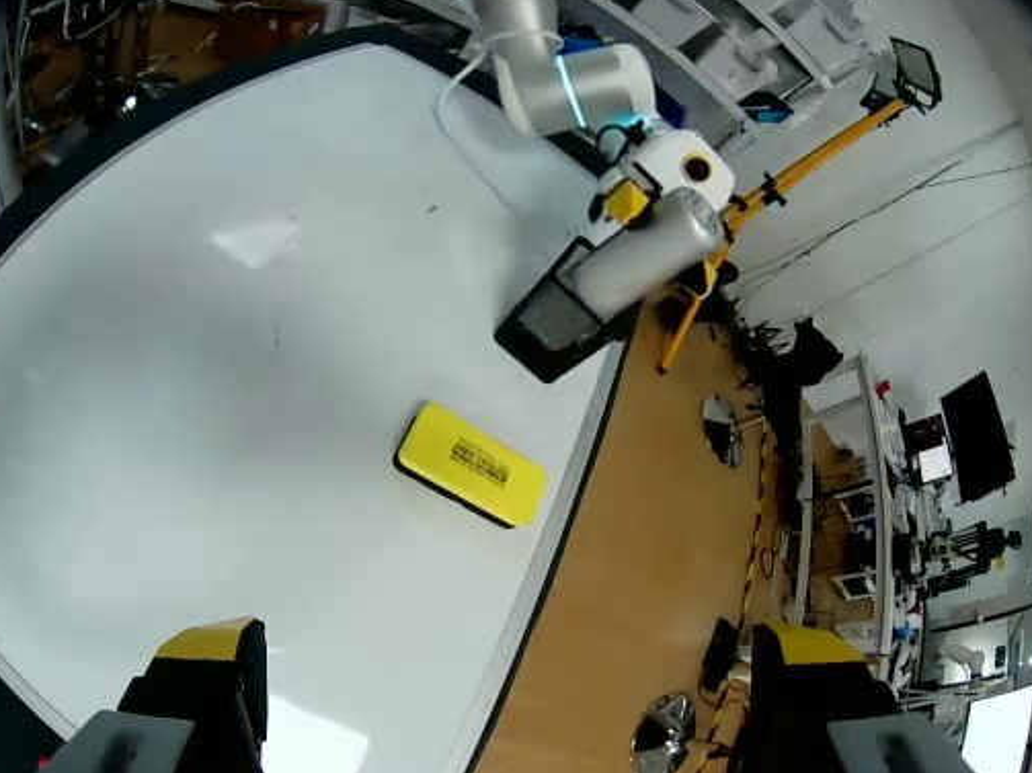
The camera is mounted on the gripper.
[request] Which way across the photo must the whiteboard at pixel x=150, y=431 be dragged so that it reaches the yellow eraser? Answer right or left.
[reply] right
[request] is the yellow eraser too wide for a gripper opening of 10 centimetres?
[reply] no
